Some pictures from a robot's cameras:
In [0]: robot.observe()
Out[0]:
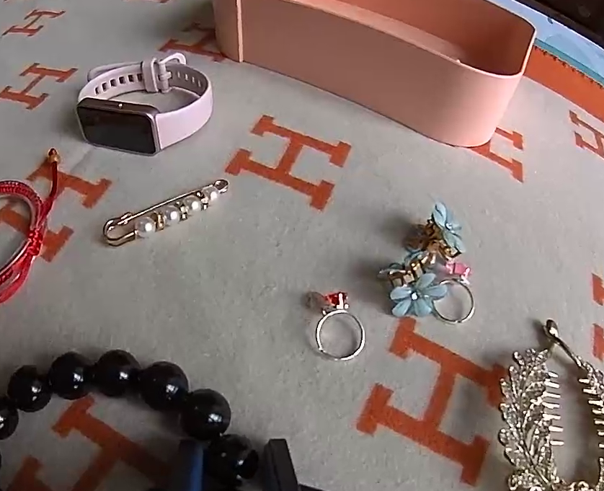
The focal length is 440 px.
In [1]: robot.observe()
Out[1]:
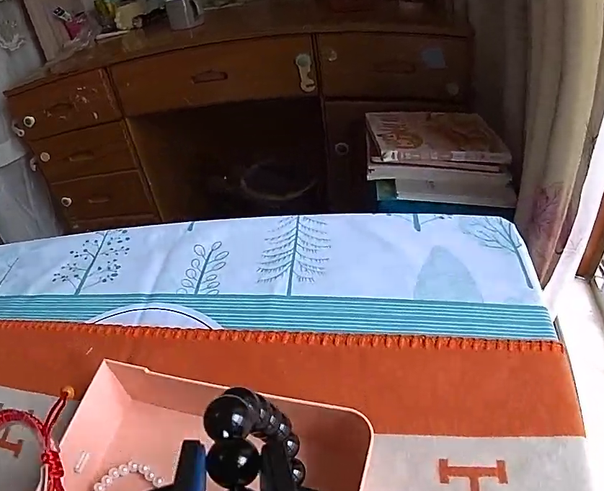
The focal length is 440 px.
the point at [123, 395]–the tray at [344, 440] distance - 15.6 centimeters
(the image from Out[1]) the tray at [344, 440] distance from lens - 23.5 centimeters
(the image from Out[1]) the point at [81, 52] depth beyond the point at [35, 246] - 63.2 centimeters
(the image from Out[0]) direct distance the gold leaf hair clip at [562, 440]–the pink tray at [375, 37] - 18.4 centimeters
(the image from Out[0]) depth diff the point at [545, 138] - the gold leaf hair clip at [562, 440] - 10.4 centimeters
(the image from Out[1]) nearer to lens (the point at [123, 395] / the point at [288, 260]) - the point at [123, 395]
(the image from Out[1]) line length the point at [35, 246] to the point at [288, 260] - 31.4 centimeters
